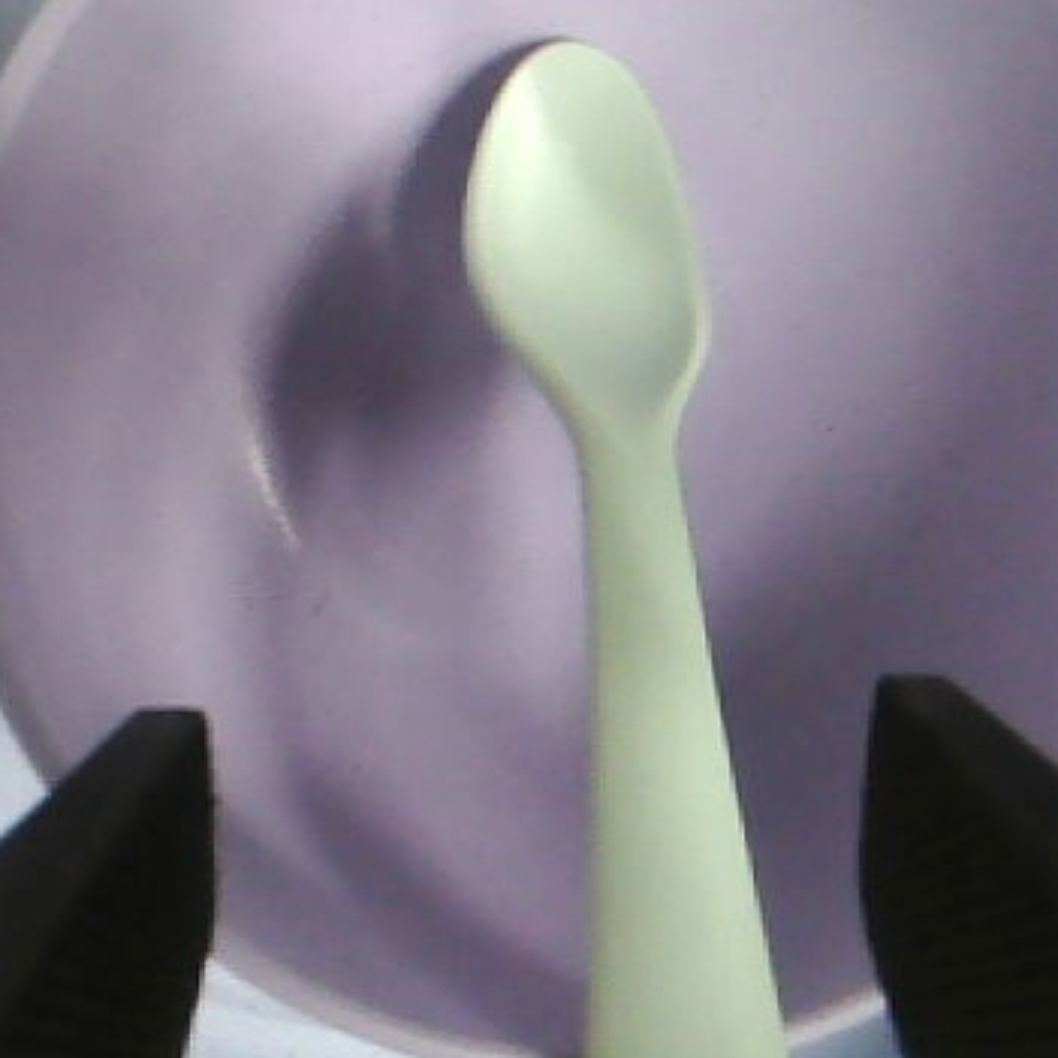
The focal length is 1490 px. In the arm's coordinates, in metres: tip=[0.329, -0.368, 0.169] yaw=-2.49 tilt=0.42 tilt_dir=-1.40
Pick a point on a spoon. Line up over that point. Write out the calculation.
Spoon: pixel (583, 260)
Spot straight below the gripper: (409, 635)
Error right in the picture ≈ 0.020 m
Error up in the picture ≈ 0.049 m
Picture right, in the arm's axes = (cos(yaw), sin(yaw)) = (cos(-2.49), sin(-2.49)) = (-0.795, -0.606)
Picture up, in the arm's axes = (-sin(yaw), cos(yaw)) = (0.606, -0.795)
Move = error right × picture right + error up × picture up = 0.020 × (-0.795, -0.606) + 0.049 × (0.606, -0.795) = (0.014, -0.051) m
New position = tip + move = (0.329, -0.368) + (0.014, -0.051) = (0.343, -0.419) m
Length of the move = √(0.014² + (-0.051)²) = 0.053 m
Already lined up (within 0.02 m)? 0.053 ≥ 0.02, so no
